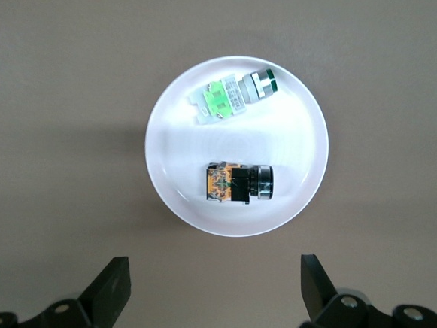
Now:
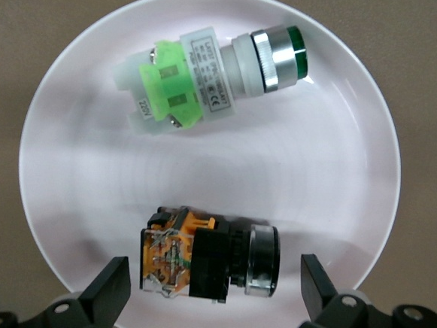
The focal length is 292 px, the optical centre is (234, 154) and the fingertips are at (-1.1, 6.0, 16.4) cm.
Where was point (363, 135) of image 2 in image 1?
[309, 117]
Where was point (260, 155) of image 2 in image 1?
[260, 131]
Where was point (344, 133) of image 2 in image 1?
[300, 117]
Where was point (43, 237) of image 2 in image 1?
[155, 180]
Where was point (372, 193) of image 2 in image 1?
[317, 146]
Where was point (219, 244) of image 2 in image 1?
[244, 173]
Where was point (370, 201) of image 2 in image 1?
[316, 151]
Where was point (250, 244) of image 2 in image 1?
[259, 173]
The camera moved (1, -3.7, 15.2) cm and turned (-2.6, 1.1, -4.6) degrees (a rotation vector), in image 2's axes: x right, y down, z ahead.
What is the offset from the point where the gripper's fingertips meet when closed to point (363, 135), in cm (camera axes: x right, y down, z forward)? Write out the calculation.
In image 1: (309, 117)
Lens distortion: small
Corrected for the turn = (309, 117) rotated by (2.6, -1.1, 4.6) degrees = (307, 110)
Disparity in x = 307 - 363 = -56 px
Pixels from centre = 307 - 234 = 73 px
Depth = (focal length × move right - pixels from centre × move ahead) / disparity = (292 × 1 - 73 × 15.2) / (-56) = (292 - 1109.6) / (-56) = -817.6 / (-56) = 14.6 cm
Right of the camera = (x - centre x) × depth / focal length = (363 - 234) × 14.6 / 292 = 6.4 cm
Down from the camera = (y - centre y) × depth / focal length = (135 - 154) × 14.6 / 292 = -0.9 cm
From the fingertips = (right, down, depth) - fingertips = (6.4, -0.9, 14.6) - (-1.1, 6.0, 16.4) = (7.5, -6.9, -1.8) cm
Between the fingers? no
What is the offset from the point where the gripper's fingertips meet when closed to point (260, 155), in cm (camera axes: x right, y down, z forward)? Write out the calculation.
In image 1: (260, 131)
Lens distortion: small
Corrected for the turn = (260, 131) rotated by (2.6, -1.1, 4.6) degrees = (257, 120)
Disparity in y = 120 - 155 = -35 px
Pixels from centre = 120 - 154 = -34 px
Depth = (focal length × move down - pixels from centre × move ahead) / disparity = (292 × (-3.7) - (-34) × 15.2) / (-35) = (-1080.4 - (-516.8)) / (-35) = -563.6 / (-35) = 16.1 cm
Right of the camera = (x - centre x) × depth / focal length = (260 - 234) × 16.1 / 292 = 1.4 cm
Down from the camera = (y - centre y) × depth / focal length = (155 - 154) × 16.1 / 292 = 0.1 cm
From the fingertips = (right, down, depth) - fingertips = (1.4, 0.1, 16.1) - (-1.1, 6.0, 16.4) = (2.5, -5.9, -0.3) cm
Between the fingers? no
